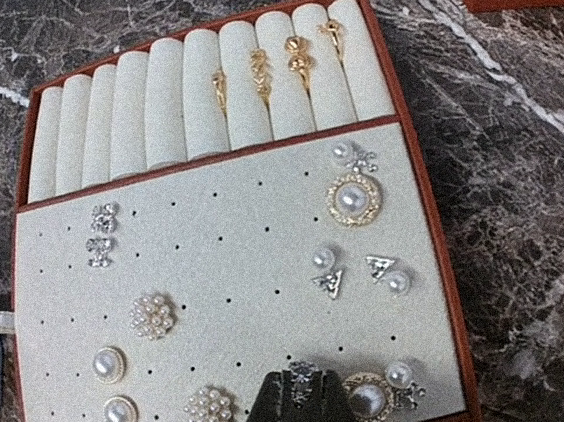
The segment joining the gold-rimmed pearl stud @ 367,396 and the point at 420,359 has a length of 0.7 inches.
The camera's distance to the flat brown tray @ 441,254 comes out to 4.0 inches.
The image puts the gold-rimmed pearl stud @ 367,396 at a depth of 3.7 inches.
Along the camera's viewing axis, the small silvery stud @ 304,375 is 3.8 inches out.
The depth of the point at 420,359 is 3.8 inches.
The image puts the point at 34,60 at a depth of 7.9 inches.
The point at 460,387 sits 3.6 inches from the camera.
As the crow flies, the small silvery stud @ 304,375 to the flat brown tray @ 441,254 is 1.9 inches.
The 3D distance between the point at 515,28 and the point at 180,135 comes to 5.8 inches.
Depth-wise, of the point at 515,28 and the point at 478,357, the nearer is the point at 478,357.
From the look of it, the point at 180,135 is 5.1 inches from the camera.
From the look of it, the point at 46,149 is 5.6 inches from the camera.
